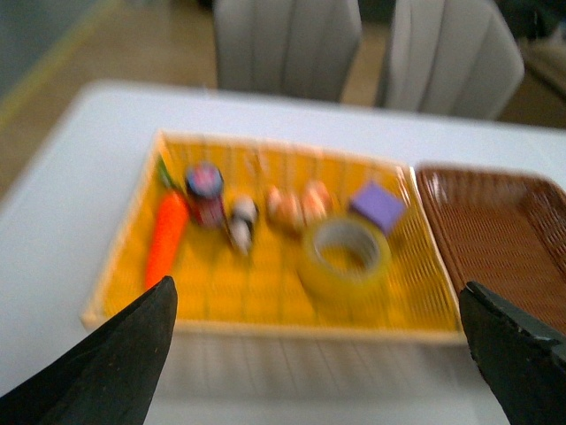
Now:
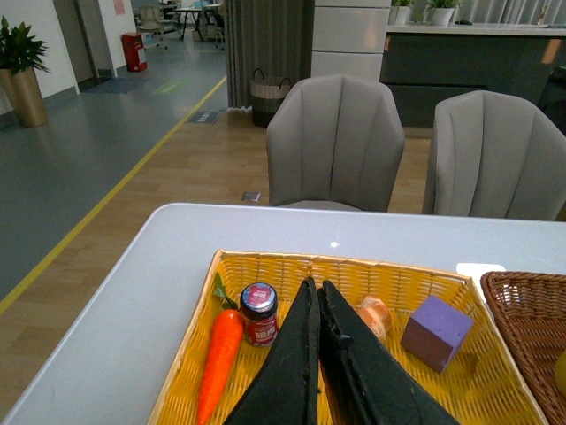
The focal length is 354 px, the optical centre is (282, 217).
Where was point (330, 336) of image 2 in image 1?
on the gripper
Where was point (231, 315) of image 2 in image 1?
[176, 198]
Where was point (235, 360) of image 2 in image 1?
[182, 242]
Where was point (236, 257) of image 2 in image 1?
[180, 139]
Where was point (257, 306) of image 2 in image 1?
[203, 190]
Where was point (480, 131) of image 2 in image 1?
[437, 26]
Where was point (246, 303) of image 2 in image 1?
[191, 186]
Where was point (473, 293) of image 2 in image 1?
[408, 181]
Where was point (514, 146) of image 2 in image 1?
[467, 46]
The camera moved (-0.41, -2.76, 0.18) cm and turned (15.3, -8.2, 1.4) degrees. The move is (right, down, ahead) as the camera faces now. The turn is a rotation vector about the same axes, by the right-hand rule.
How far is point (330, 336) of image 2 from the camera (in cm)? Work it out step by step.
In image 1: it moves with the camera, so can't triangulate
Estimated depth ≈ 7.8 cm
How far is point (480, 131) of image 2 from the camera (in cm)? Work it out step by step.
In image 1: (437, 26)
Lens distortion: small
Without the rotation = (437, 26) rotated by (-15.3, 8.2, -1.4) degrees = (478, 122)
Shift in y = 122 − 131 = -9 px, too small to triangulate
Estimated depth ≈ 100.2 cm
